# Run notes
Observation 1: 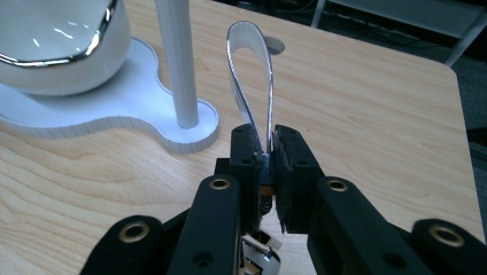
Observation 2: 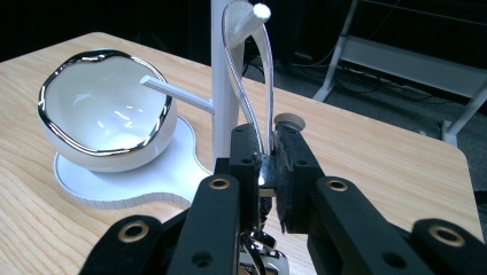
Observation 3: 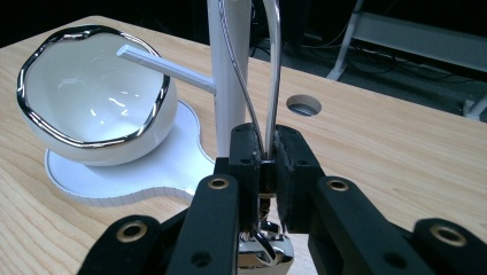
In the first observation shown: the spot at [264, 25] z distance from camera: 389 millimetres
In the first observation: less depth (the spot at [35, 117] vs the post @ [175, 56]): the post @ [175, 56]
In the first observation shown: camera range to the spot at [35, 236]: 177 millimetres
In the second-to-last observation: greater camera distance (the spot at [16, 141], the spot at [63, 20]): the spot at [63, 20]
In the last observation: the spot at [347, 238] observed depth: 54 millimetres
